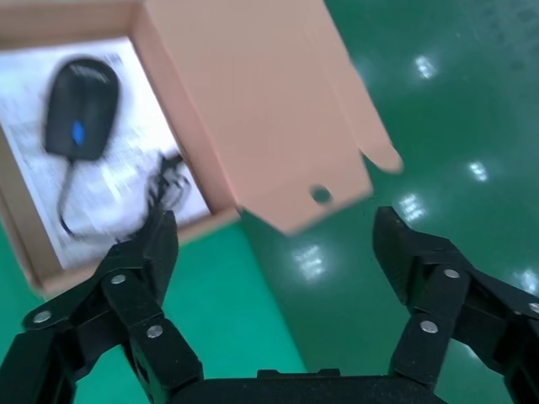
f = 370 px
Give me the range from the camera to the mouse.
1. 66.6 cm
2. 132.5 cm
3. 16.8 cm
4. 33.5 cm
4.
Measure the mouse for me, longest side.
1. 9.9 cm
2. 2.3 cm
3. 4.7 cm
1.
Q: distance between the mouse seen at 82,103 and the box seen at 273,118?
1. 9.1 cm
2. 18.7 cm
2.
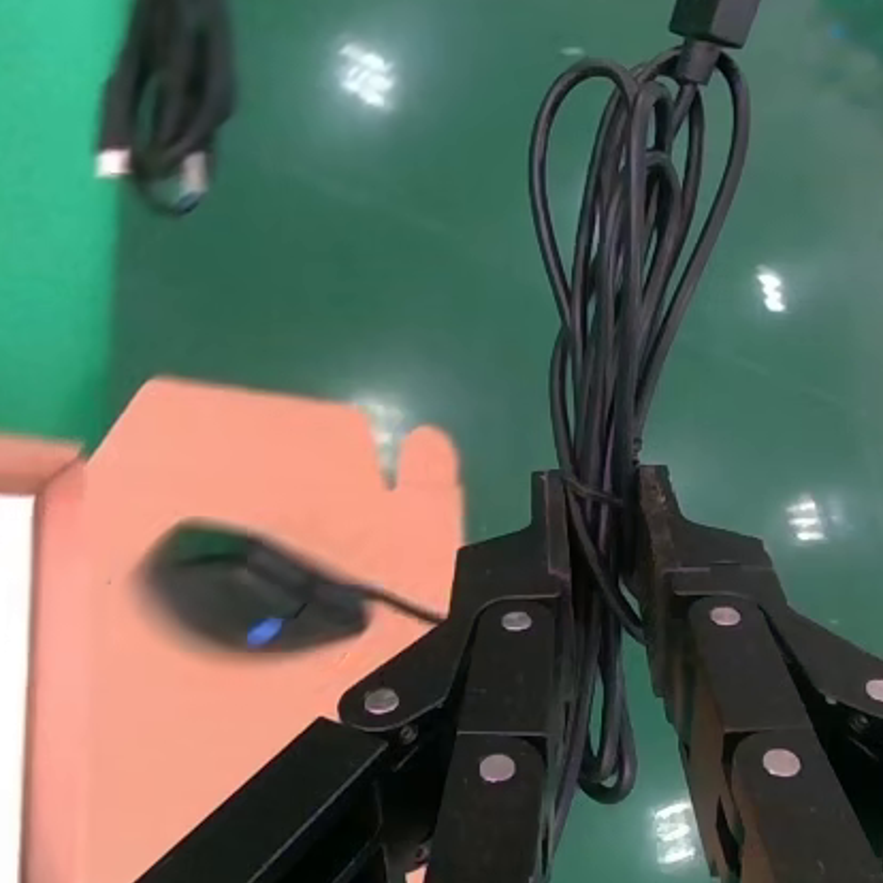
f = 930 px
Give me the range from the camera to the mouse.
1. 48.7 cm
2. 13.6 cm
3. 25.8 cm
1.
